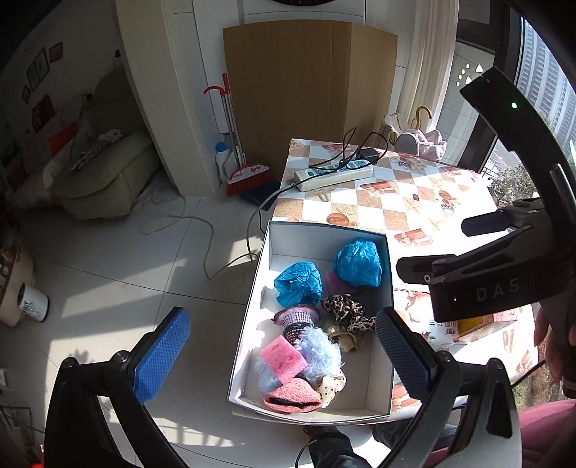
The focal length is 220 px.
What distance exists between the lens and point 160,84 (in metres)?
0.723

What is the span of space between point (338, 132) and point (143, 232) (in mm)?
1301

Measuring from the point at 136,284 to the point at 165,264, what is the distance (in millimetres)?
215

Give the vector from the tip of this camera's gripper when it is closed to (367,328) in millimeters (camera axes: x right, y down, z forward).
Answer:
(120, 84, 152)

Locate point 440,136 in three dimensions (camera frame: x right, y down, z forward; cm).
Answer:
(79.9, -55.1, 80.6)

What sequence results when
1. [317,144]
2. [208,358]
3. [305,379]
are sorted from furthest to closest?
[208,358] > [317,144] > [305,379]

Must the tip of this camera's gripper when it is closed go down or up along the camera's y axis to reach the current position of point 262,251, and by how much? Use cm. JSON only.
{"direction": "up", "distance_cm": 2.6}

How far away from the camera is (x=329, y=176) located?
540mm

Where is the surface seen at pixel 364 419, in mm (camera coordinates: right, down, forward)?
(99, 209, 190)

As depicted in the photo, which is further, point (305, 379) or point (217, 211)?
point (217, 211)

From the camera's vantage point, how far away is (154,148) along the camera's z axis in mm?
1246

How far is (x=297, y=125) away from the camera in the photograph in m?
1.027

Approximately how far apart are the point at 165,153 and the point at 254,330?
3.956 feet

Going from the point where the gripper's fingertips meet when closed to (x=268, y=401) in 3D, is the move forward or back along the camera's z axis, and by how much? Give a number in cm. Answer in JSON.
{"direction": "forward", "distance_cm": 9.4}

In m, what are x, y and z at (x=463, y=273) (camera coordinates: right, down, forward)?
(0.082, 0.013, 0.075)

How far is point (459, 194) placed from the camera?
1.787 ft

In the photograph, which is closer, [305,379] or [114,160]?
[305,379]

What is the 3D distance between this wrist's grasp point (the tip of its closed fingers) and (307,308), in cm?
21.9

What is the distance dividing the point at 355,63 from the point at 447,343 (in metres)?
1.008

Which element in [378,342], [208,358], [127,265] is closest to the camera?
[378,342]

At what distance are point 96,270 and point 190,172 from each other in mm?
927

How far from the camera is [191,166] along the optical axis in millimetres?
1172

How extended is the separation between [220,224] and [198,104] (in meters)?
0.699

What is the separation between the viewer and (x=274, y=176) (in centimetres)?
136.1

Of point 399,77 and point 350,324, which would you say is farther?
point 399,77

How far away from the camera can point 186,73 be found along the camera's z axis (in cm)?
75.8

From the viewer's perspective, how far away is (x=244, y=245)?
44.75 inches
